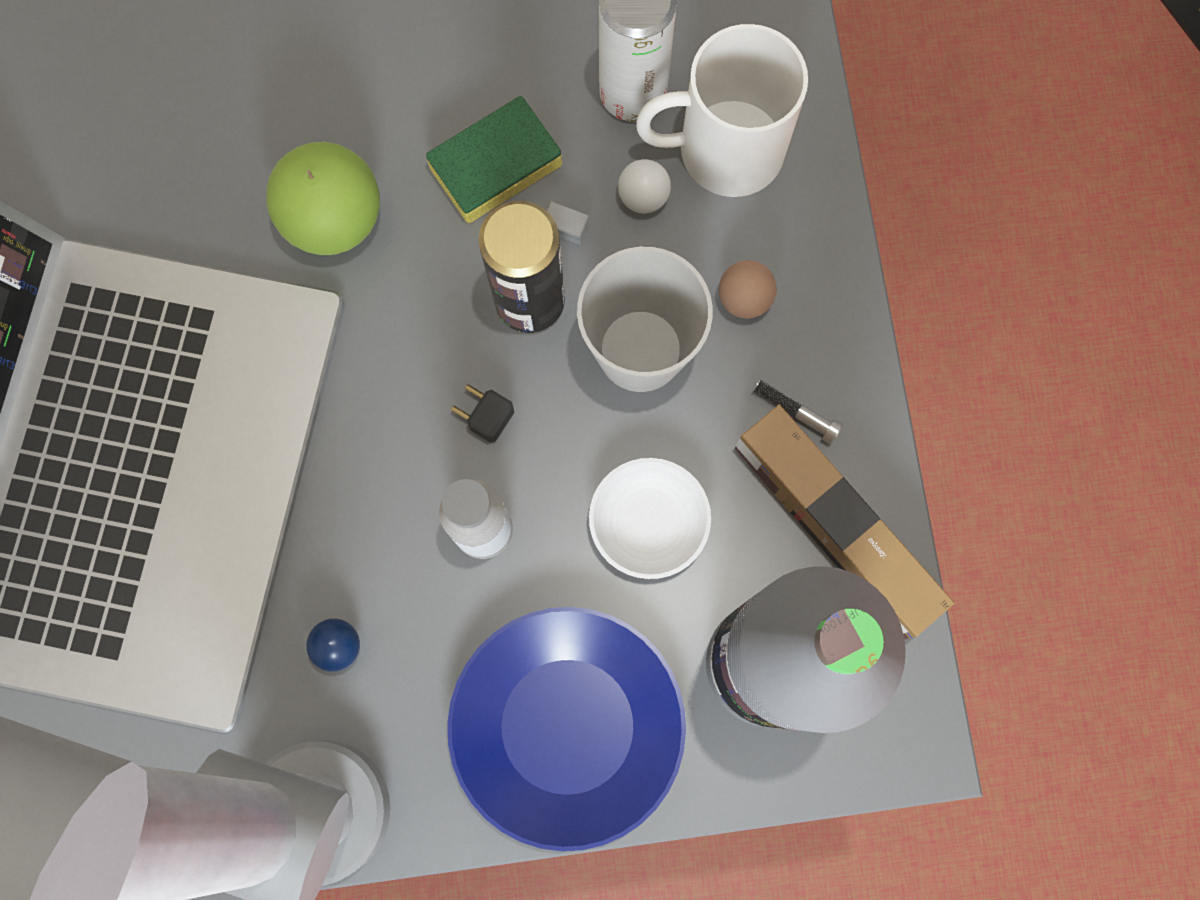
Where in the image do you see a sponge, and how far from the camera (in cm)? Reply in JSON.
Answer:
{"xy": [494, 159], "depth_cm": 95.2}

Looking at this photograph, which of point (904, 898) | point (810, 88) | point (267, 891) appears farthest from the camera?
point (904, 898)

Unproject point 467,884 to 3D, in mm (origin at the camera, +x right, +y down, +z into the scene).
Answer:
(-160, 524, 1521)

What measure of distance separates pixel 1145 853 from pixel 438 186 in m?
1.18

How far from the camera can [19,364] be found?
92.9cm

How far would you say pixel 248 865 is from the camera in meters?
0.60

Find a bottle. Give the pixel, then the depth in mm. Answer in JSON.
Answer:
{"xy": [476, 518], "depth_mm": 798}

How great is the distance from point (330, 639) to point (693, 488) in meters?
0.28

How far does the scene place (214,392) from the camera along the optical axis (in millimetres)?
930

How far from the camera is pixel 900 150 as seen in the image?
171.1cm

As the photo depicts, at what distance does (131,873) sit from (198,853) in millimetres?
76

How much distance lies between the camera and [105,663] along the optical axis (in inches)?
35.05

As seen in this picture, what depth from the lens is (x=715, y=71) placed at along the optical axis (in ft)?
3.05

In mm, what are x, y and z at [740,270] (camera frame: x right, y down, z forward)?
(102, -131, 918)

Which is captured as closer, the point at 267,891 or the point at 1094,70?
the point at 267,891

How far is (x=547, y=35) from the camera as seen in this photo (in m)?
1.00

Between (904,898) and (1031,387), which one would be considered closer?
(904,898)

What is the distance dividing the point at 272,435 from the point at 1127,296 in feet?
3.98

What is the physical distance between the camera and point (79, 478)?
3.005ft
